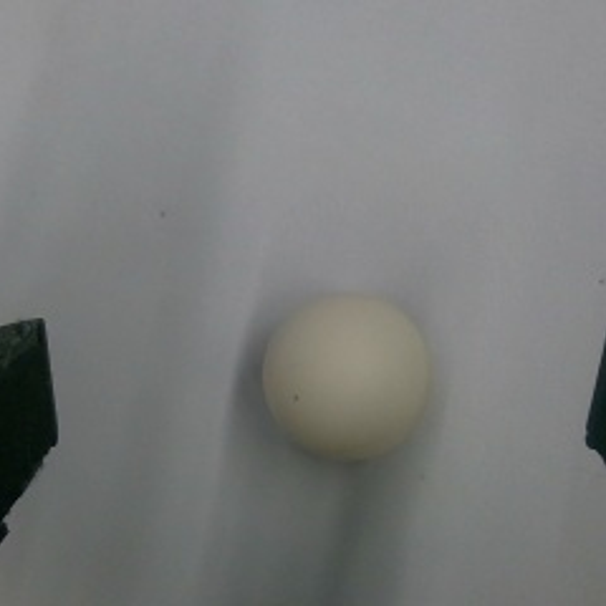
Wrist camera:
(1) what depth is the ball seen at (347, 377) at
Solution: 11.9 centimetres.
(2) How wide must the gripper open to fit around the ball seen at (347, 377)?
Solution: 4.0 centimetres.
